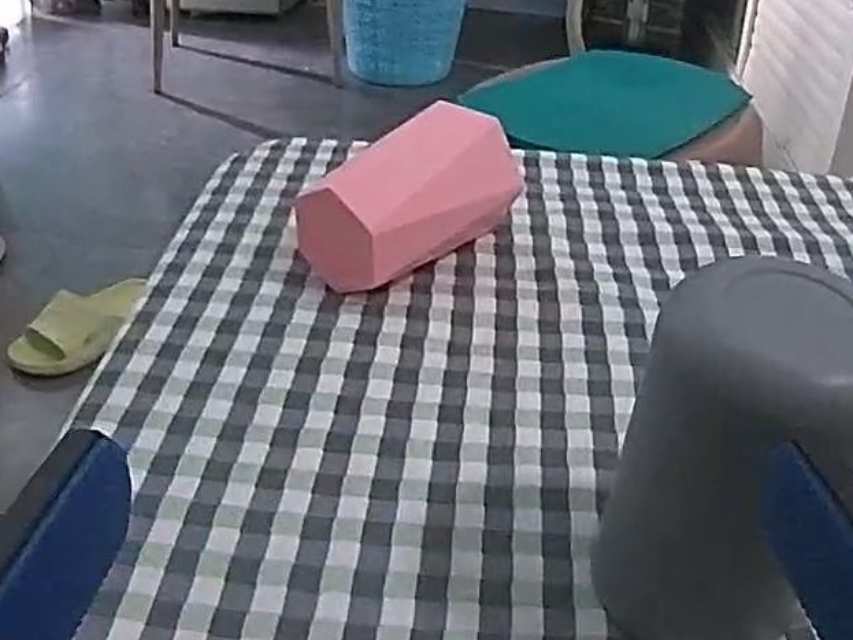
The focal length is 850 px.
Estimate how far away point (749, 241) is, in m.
0.435
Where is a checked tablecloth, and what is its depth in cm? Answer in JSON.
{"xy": [396, 506], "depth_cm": 26.4}
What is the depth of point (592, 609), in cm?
23.0
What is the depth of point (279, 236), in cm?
41.1
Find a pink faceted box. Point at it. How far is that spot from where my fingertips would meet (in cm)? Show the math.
Where the fingertips would meet: pixel (444, 431), depth ≈ 13.1 cm
Pink faceted box: pixel (410, 218), depth ≈ 35.8 cm
Forward = object depth - fingertip depth = 35.8 - 13.1 = 22.7 cm
Right of the fingertips ≈ -1.5 cm
Down from the fingertips ≈ -3.2 cm
Straight-line distance = √(forward² + right² + down²) = √(22.7² + (-1.5)² + (-3.2)²) = 23.0 cm
